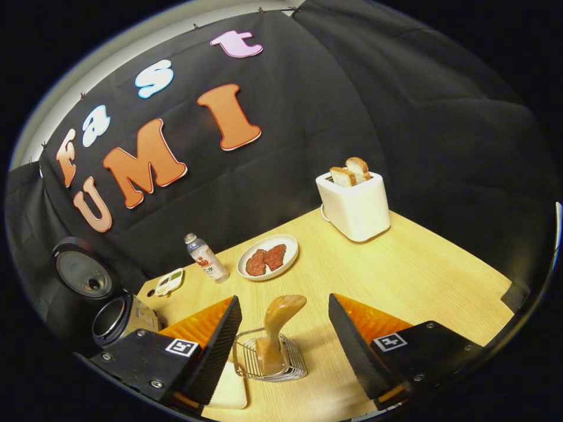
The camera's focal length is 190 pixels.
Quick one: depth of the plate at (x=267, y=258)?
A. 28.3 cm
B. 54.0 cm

B.

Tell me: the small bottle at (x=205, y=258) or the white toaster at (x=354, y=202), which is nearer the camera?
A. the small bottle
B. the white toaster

B.

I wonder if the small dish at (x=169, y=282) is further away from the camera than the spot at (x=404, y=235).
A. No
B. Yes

B.

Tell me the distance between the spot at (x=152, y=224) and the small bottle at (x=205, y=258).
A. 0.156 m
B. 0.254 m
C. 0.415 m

C.

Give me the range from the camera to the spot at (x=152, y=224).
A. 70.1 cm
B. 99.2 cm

A.

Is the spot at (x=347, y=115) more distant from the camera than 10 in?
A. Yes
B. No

A.

